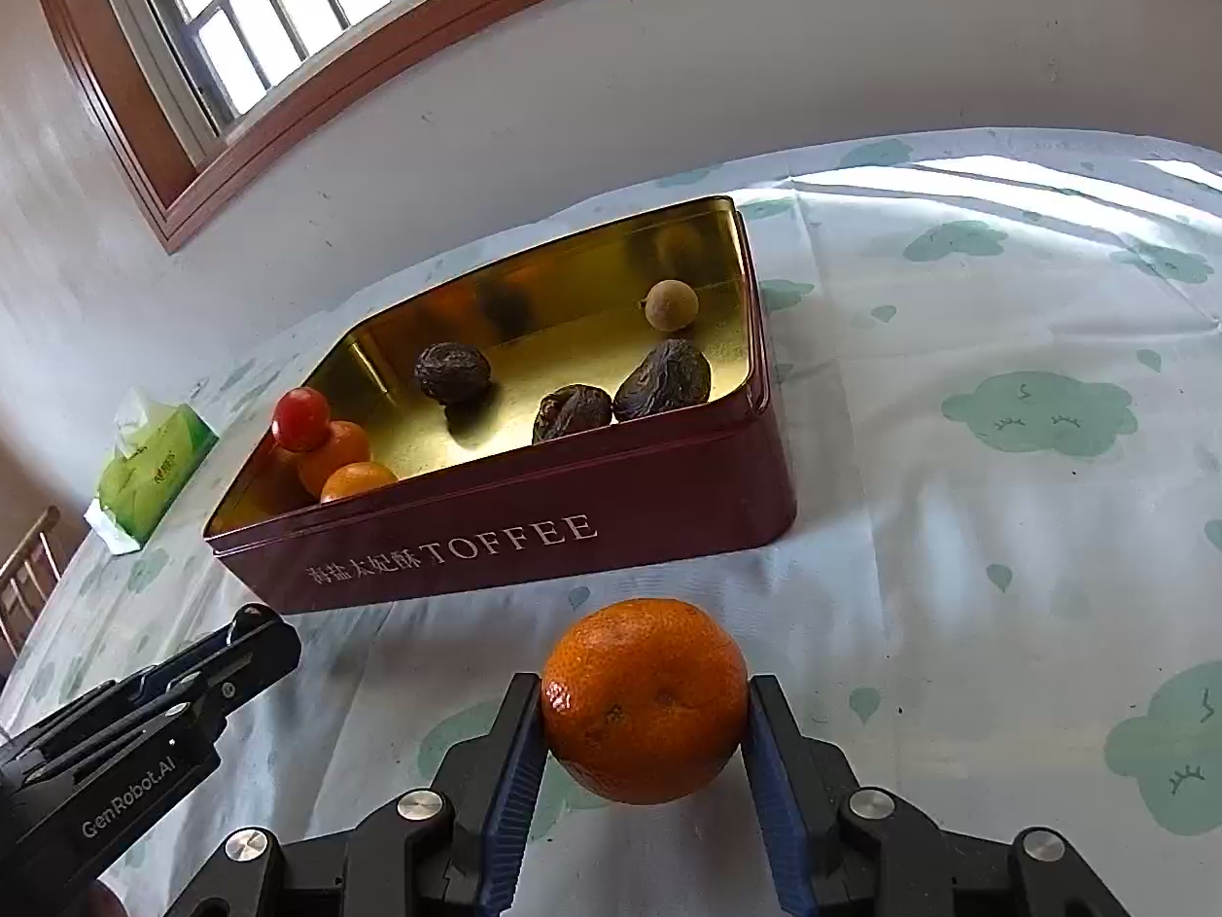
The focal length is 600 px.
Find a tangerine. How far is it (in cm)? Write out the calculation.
Location: (645, 700)
Endpoints: (541, 701), (748, 701)
Apparent size = 748 − 541 = 207 px
True size ≈ 3.8 cm
Distance = focal length × true size / apparent size = 600 × 3.8 / 207 = 11.0 cm
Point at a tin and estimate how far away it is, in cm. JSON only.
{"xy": [551, 540], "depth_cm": 17.5}
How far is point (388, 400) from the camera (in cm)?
33.5
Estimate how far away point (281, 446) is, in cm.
24.7
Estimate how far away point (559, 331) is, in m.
0.309
